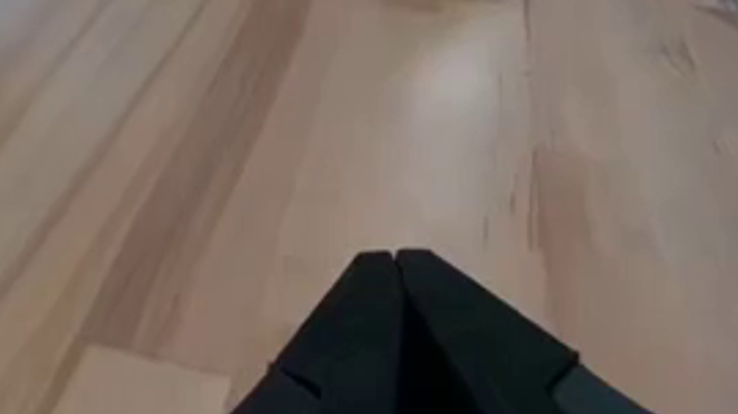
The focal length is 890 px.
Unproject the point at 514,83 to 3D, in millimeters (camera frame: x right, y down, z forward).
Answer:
(68, -59, 424)

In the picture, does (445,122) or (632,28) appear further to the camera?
(632,28)

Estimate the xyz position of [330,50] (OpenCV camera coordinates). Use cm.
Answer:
(-1.8, -7.3, 41.0)

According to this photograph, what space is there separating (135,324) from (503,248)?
0.14m

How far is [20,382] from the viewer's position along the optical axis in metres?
0.23

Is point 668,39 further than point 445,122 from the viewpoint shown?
Yes

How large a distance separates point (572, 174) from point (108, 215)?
190 mm

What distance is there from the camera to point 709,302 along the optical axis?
32.7cm

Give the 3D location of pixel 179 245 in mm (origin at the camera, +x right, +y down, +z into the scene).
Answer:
(-62, 12, 288)

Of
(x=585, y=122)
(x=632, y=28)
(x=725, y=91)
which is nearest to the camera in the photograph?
(x=585, y=122)

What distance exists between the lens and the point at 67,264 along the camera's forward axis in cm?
27.0

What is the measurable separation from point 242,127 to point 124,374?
5.11 inches

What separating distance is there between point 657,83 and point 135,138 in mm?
268

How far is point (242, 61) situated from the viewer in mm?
387

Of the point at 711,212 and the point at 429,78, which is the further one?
the point at 429,78

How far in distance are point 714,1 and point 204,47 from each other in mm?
344

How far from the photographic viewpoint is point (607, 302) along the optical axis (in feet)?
1.03

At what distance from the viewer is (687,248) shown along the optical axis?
0.35m

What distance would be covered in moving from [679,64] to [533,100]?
112 mm

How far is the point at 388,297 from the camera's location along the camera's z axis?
0.302ft

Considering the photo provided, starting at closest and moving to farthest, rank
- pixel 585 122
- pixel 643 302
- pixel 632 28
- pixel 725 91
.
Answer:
pixel 643 302 < pixel 585 122 < pixel 725 91 < pixel 632 28

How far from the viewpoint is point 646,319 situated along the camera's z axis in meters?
0.31

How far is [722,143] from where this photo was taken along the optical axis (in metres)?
0.42
